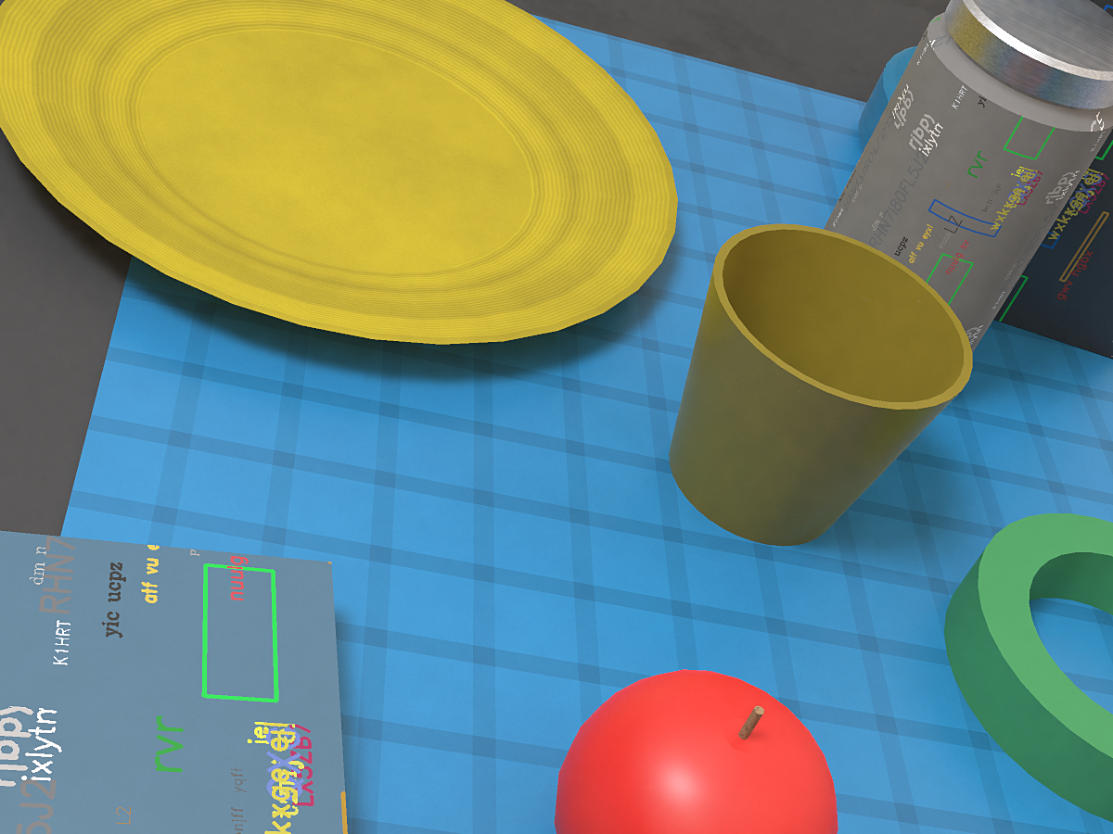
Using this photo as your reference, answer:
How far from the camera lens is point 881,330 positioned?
55.7cm

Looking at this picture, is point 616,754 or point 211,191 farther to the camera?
point 211,191

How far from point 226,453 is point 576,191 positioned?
20.7cm

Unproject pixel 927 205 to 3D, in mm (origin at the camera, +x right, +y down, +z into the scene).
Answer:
(127, -72, 565)

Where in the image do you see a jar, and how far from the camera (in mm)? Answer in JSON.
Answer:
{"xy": [983, 146], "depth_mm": 545}

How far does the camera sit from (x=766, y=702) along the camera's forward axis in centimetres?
40.9

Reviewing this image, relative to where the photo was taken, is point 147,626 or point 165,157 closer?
point 147,626

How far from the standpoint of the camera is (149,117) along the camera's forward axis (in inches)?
23.88

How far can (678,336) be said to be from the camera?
615mm

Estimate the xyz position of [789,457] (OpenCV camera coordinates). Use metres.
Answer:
(0.072, 0.012, 0.511)

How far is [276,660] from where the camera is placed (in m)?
0.422

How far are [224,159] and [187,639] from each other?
23.9 cm

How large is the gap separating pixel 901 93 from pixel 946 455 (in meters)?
0.135

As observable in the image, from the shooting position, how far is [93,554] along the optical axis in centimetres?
42.9

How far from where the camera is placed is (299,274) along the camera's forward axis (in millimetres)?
559

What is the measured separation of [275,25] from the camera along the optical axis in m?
0.677

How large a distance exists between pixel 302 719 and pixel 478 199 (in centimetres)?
27.4

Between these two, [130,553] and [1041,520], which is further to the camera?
[1041,520]
